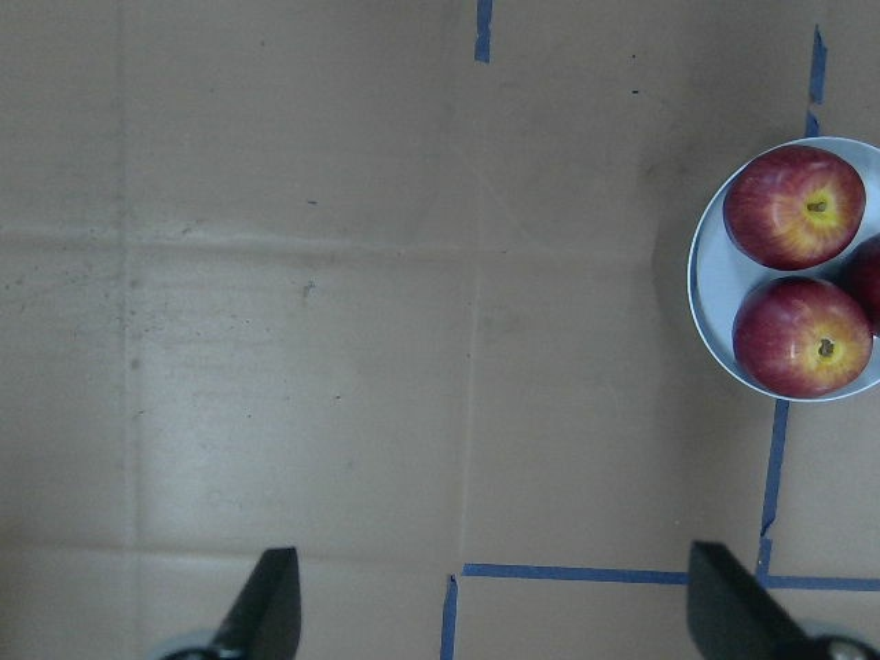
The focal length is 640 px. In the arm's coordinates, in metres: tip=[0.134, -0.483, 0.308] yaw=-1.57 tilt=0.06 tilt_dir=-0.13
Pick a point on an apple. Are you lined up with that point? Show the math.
Apple: at (795, 202)
Spot straight below the gripper: (457, 387)
Gap right in the picture ≈ 0.205 m
Gap up in the picture ≈ 0.118 m
Picture right, in the arm's axes = (cos(yaw), sin(yaw)) = (cos(-1.57), sin(-1.57)) = (0.001, -1.000)
Picture up, in the arm's axes = (-sin(yaw), cos(yaw)) = (1.000, 0.001)
Move = gap right × picture right + gap up × picture up = 0.205 × (0.001, -1.000) + 0.118 × (1.000, 0.001) = (0.118, -0.205) m
Target = tip + move = (0.134, -0.483) + (0.118, -0.205) = (0.252, -0.688) m
Length of the move = √(0.118² + (-0.205)²) = 0.237 m
Lined up (within 0.02 m)? 0.237 ≥ 0.02, so no
